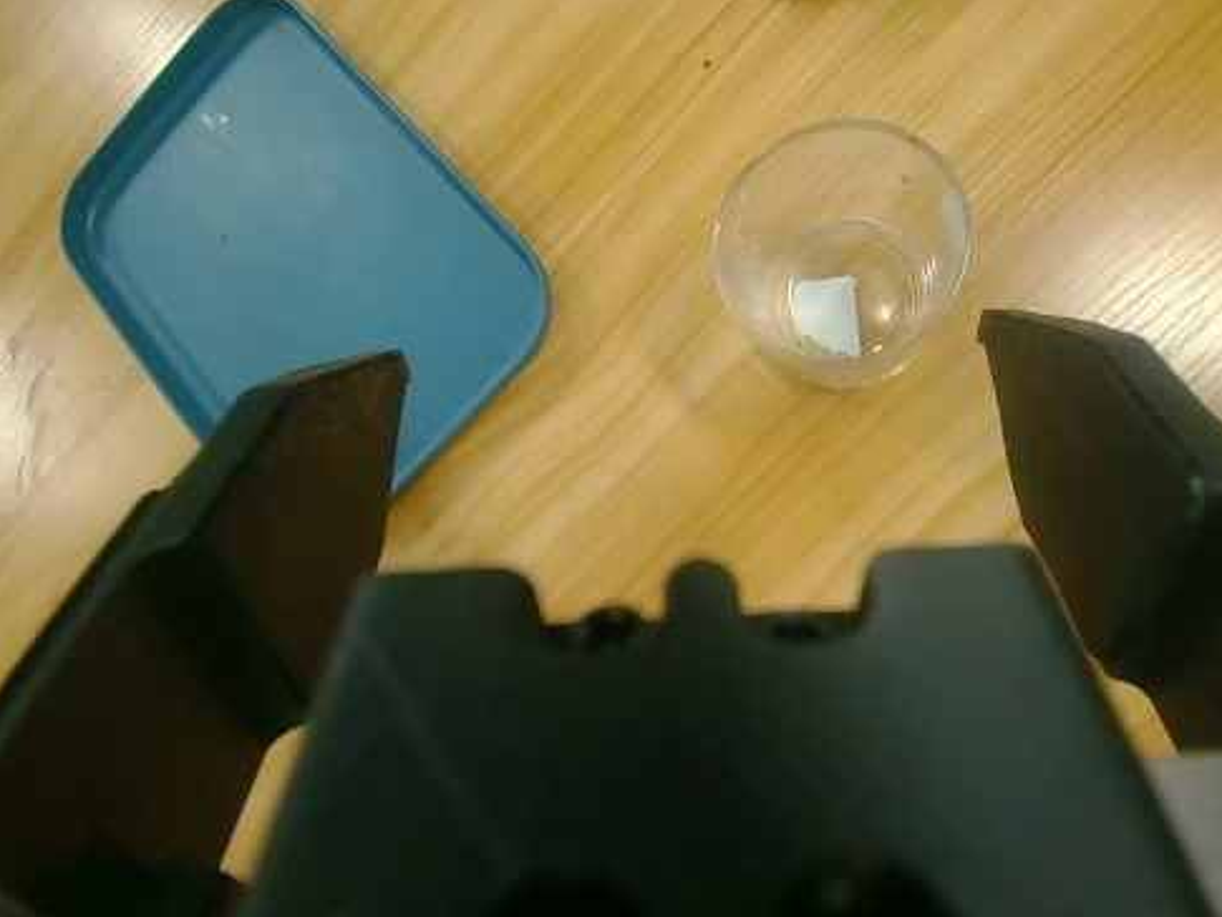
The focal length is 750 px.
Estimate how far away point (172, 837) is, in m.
0.070
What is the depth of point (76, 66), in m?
0.389
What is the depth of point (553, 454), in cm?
31.5
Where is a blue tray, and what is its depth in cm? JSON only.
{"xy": [268, 227], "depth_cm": 35.3}
